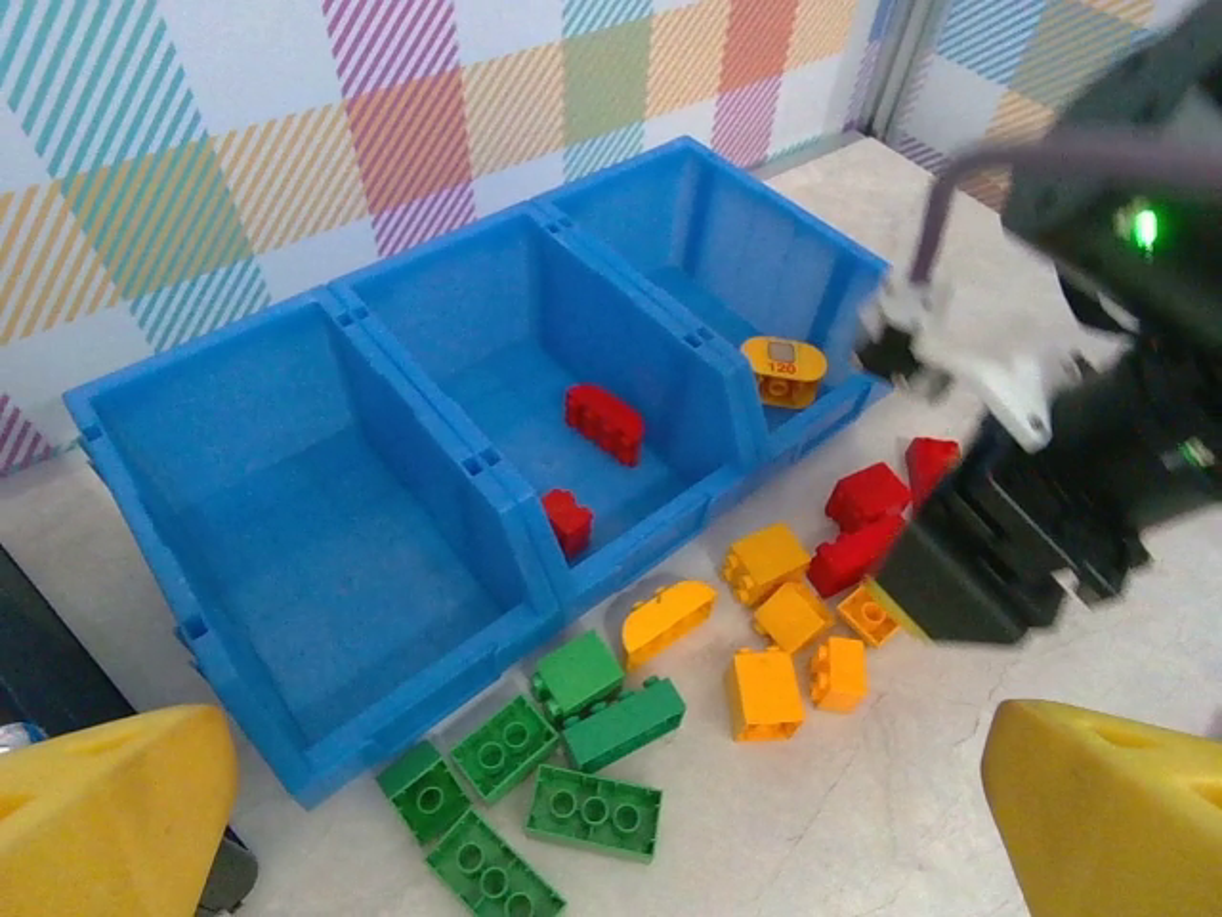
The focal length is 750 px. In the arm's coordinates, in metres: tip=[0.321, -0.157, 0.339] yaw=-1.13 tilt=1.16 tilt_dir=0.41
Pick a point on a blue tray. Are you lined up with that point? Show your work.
Blue tray: pixel (329, 472)
Spot straight below the gripper: below the image
Error right in the image ~ -0.166 m
Error up in the image ~ 0.288 m
Image right, in the arm's axes = (cos(yaw), sin(yaw)) = (cos(-1.13), sin(-1.13)) = (0.427, -0.904)
Image up, in the arm's axes = (-sin(yaw), cos(yaw)) = (0.904, 0.427)
Move = error right * image right + error up * image up = -0.166 * (0.427, -0.904) + 0.288 * (0.904, 0.427) = (0.189, 0.273) m
New position = tip + move = (0.321, -0.157) + (0.189, 0.273) = (0.510, 0.116) m
Distance to move = sqrt(0.189**2 + 0.273**2) = 0.332 m
Lined up (within 0.02 m)? 0.332 >= 0.02, so no
